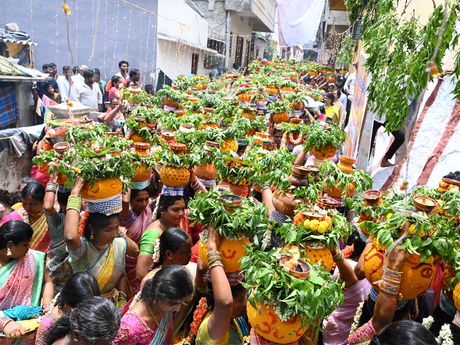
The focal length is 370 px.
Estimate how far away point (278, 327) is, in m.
1.953
